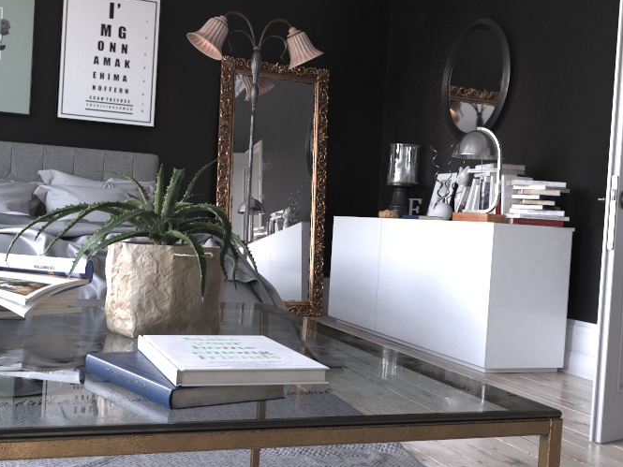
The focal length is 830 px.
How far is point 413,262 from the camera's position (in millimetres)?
5618

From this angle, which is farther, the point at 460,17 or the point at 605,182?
the point at 460,17

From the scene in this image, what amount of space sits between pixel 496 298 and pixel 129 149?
11.5ft

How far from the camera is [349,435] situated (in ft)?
3.63

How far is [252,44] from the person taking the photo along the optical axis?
7225 millimetres

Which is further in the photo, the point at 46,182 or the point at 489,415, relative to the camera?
the point at 46,182

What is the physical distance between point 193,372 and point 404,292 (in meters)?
4.68

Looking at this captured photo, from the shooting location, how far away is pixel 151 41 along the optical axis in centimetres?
687

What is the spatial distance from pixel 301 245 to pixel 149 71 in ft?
6.38

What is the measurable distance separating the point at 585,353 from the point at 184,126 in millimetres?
3810

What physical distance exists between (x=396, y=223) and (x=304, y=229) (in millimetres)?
1562

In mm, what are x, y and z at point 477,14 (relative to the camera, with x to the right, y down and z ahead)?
(1250, -1651, 6265)

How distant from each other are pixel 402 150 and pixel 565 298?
2.25m

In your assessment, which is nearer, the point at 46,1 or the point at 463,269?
the point at 463,269

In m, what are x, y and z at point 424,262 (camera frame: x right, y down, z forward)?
(0.75, 0.19, 5.47)

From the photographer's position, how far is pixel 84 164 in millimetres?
6595

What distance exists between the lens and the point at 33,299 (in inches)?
67.1

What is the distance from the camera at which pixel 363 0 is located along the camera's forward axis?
759 centimetres

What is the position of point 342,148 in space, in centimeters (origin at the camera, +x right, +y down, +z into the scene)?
(28, -77, 756)

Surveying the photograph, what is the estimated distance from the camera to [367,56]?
7618mm

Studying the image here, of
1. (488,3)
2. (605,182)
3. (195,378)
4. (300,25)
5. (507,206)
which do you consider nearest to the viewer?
(195,378)

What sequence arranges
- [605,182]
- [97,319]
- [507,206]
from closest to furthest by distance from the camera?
1. [97,319]
2. [605,182]
3. [507,206]

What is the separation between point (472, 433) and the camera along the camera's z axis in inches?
46.3
